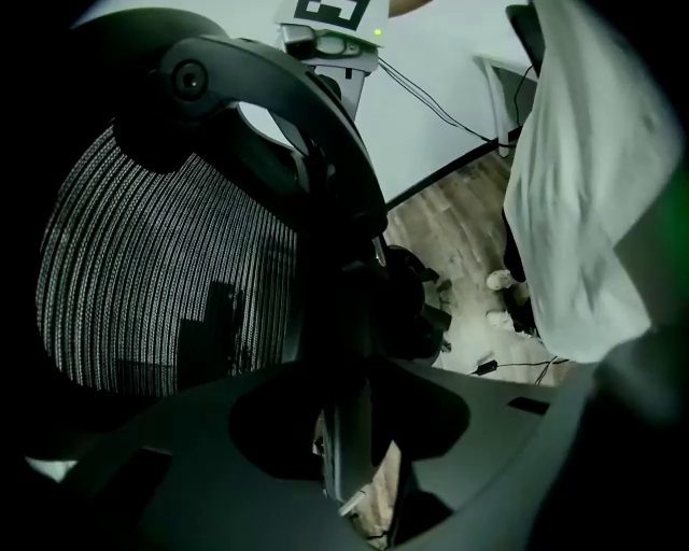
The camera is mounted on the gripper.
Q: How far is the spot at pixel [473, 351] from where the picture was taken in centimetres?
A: 67.2 centimetres.
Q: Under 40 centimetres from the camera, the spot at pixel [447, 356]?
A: Nope.
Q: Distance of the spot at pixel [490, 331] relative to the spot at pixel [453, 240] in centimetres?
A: 56.2 centimetres.
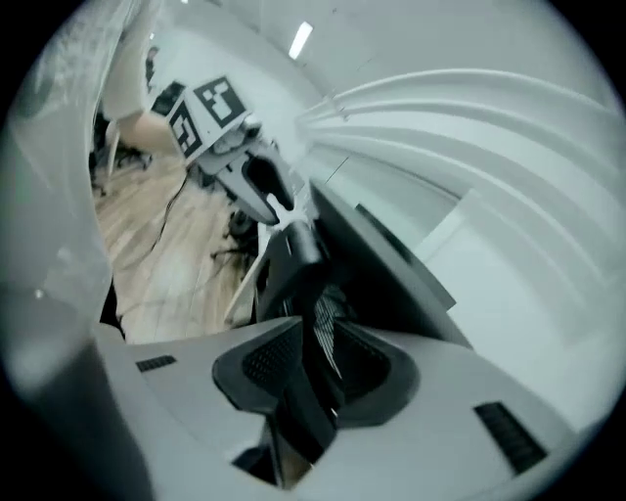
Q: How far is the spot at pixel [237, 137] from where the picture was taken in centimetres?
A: 13.9 centimetres.
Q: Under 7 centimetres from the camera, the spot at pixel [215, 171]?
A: Nope.
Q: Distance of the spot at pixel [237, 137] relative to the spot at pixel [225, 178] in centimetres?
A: 5.2 centimetres.
